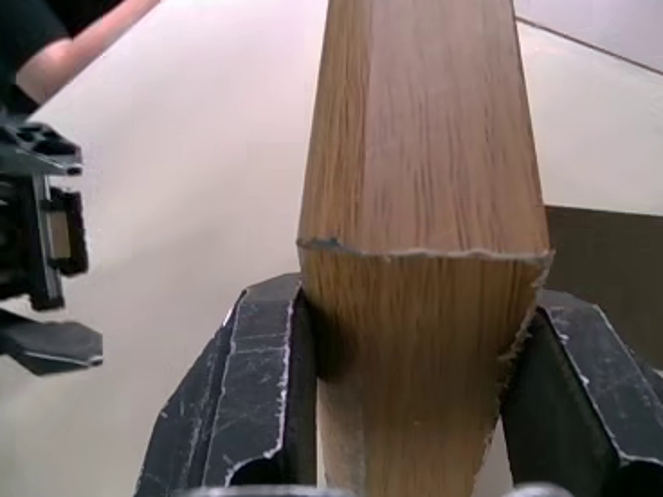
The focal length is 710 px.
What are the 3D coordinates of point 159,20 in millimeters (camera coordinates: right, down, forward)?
(-170, -225, 721)

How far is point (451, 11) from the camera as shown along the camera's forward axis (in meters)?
0.111

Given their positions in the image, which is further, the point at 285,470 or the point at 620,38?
the point at 620,38

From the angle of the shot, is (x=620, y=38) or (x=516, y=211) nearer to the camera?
(x=516, y=211)

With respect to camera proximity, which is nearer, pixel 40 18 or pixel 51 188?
pixel 51 188

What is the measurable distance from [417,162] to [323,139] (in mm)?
19

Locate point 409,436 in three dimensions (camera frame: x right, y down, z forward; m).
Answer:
(0.012, 0.028, 0.103)

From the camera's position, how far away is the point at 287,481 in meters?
0.062

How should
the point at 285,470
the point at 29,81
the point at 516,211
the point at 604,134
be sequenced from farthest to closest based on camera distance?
the point at 29,81 → the point at 604,134 → the point at 516,211 → the point at 285,470

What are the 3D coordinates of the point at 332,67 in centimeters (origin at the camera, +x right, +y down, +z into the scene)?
(0.0, -2.8, 11.2)

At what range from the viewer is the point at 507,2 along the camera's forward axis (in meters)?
0.113

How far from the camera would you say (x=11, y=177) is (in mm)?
269

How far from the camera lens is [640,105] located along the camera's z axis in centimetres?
26.9

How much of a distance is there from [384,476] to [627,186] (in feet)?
0.580

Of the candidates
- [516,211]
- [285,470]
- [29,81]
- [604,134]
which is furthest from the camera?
[29,81]

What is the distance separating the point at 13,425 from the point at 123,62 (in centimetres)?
42.3

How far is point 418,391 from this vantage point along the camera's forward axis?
0.095 meters

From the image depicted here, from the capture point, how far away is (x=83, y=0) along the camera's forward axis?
0.966 metres

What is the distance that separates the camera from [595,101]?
28.5cm

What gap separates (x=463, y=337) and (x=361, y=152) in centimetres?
2.7

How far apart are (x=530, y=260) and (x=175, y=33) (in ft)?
2.091

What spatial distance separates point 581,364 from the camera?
76 millimetres
